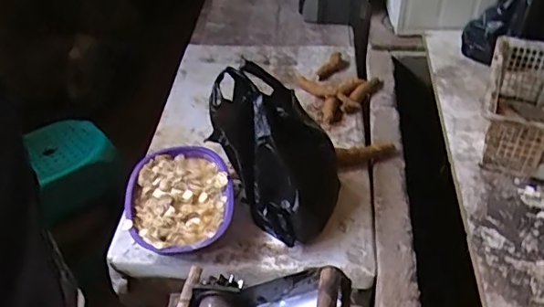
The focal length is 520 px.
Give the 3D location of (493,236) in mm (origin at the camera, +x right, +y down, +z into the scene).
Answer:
(441, 165, 1045)

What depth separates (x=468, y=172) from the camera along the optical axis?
1.187m

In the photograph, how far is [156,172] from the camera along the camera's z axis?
1.139 metres

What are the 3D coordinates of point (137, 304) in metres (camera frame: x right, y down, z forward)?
(-0.294, 0.330, 1.146)

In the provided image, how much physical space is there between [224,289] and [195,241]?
1.078 feet

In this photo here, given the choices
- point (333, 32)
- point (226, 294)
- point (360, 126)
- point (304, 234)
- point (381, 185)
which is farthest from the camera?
point (333, 32)

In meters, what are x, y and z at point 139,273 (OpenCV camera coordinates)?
(-0.265, 0.239, 1.046)

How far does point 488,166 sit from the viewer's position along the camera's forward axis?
3.866 ft

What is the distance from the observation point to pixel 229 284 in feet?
2.270

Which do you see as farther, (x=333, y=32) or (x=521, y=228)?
(x=333, y=32)

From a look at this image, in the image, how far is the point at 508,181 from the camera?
1.153 metres

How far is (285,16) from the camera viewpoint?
1801 mm

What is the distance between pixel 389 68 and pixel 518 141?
45.1 cm

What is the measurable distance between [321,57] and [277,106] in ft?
2.202

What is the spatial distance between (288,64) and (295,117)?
59.7 centimetres

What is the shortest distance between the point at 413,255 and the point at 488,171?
11.76 inches

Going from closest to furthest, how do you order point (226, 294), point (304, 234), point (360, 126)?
point (226, 294) → point (304, 234) → point (360, 126)

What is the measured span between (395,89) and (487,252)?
21.65 inches

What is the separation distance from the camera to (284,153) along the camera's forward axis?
1.031m

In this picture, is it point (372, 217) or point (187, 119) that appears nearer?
point (372, 217)

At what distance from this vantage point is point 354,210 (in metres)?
1.132

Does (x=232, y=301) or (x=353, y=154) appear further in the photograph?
(x=353, y=154)

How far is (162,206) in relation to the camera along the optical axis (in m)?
1.062
